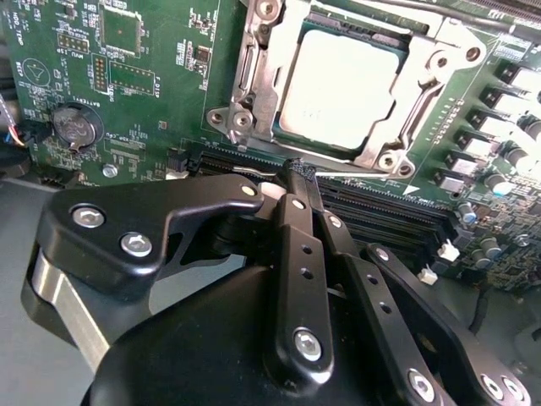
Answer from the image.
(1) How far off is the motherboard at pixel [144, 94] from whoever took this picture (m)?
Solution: ~0.153 meters
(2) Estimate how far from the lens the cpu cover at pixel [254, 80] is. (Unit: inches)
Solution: ~5.5 inches
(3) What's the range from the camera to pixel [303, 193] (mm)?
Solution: ~132 millimeters
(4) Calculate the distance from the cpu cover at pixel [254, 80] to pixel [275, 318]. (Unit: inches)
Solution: ~4.1 inches
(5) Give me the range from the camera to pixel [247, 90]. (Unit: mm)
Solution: ~141 millimeters
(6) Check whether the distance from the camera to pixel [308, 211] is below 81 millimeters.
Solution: no
